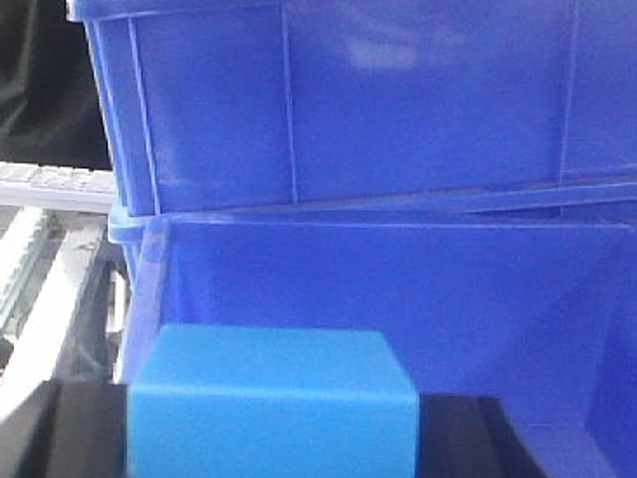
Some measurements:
As for the blue bin at pixel (543, 318) and pixel (145, 376), the farther away is the blue bin at pixel (543, 318).
Relative to the camera, pixel (573, 195) sits at a depth of 62.6 centimeters.
The camera sees pixel (378, 96) at a depth of 60.0 centimeters.
Between pixel (462, 235) and pixel (448, 468), the object deeper in the scene is pixel (462, 235).
